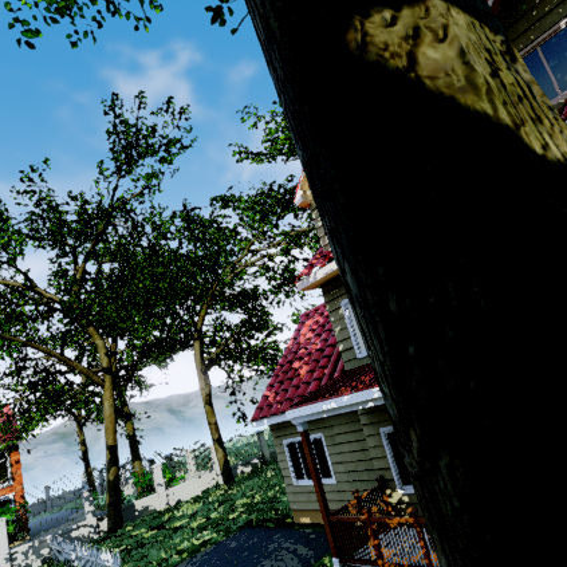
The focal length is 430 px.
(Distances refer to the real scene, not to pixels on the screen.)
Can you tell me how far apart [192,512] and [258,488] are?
3.01 meters

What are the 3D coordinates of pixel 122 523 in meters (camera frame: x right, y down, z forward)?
(-7.20, 10.98, 20.17)

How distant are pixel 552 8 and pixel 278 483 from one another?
63.4 ft

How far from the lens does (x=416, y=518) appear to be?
662 cm

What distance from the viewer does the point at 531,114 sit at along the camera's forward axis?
0.86 m

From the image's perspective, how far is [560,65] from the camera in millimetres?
6331

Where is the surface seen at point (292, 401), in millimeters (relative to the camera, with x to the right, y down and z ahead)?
(348, 3539, 12775)

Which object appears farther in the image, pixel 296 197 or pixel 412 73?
pixel 296 197

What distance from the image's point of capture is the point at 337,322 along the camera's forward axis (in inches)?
405

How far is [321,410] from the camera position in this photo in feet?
25.9

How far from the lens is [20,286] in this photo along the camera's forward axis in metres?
23.6

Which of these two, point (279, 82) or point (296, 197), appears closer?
point (279, 82)

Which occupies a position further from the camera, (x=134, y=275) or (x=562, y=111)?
(x=134, y=275)

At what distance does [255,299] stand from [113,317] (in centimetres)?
841

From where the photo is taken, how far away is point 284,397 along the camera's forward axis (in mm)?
13338

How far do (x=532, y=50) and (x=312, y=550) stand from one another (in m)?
11.5

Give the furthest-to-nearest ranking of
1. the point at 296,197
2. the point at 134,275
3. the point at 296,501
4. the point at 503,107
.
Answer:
the point at 134,275 → the point at 296,501 → the point at 296,197 → the point at 503,107

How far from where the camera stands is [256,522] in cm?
1449

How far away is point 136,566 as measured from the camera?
1349 cm

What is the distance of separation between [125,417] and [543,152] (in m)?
32.1

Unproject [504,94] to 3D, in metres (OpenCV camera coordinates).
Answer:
(0.45, -0.38, 0.84)

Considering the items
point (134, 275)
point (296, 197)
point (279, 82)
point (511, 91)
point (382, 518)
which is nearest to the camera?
point (511, 91)

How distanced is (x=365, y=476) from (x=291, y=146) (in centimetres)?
2742
